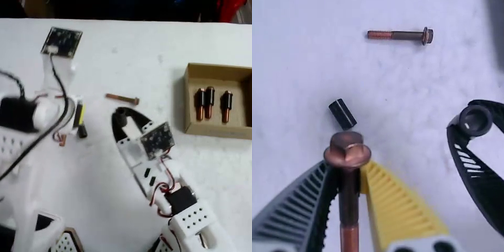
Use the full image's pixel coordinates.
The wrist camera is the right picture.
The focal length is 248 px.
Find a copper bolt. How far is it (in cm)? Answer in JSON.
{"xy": [348, 181], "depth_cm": 11.3}
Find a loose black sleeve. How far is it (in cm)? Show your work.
Pixel: (343, 114)
Endpoints: (333, 101), (351, 128)
Apparent span = √((351 − 333)² + (128 − 101)²) = 32 px
Real span ≈ 3.5 cm
Depth = focal length × real span ÷ apparent span = 248 × 3.5 ÷ 32 = 27.1 cm
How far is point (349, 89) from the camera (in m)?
0.288
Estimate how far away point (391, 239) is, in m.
0.080
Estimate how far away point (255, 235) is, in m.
0.076
